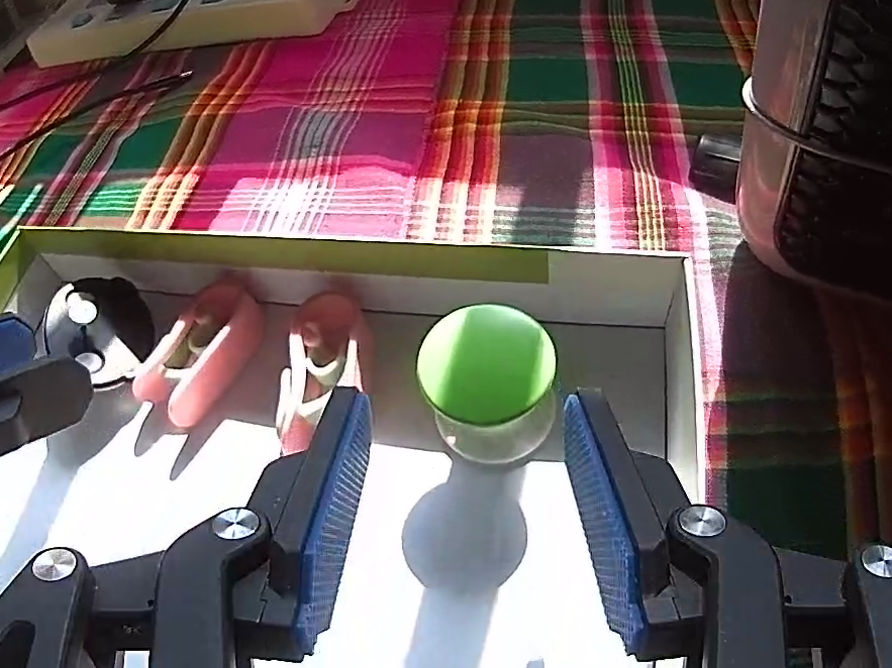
Given a 3 inches finger opening, is the green-capped jar too wide? Answer yes or no. -> No
What is the depth of the green-capped jar relative to the white power strip, as seen from the camera: farther or closer? -> Closer
From the camera's view, compared with the green-capped jar, is the black key fob right or left? -> Left
What depth direction, closer to the camera or farther from it, takes the white power strip to the black key fob? -> Closer
Which way must the green-capped jar move to reach the white power strip, left or right? -> Left
To reach the green-capped jar in this image, which way should the white power strip go vertically? -> Down
